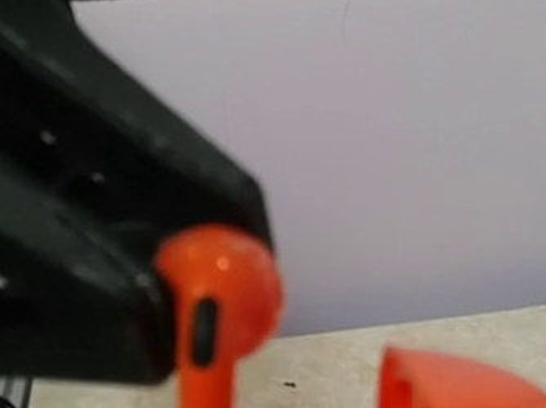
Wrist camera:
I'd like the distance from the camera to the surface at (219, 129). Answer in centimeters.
76.8 centimeters
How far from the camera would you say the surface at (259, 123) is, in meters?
0.772 meters
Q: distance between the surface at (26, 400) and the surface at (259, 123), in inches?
12.8 inches
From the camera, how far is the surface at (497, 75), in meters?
0.796 meters
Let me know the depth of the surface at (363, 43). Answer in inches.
30.1 inches
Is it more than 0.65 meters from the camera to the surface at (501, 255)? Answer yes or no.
yes
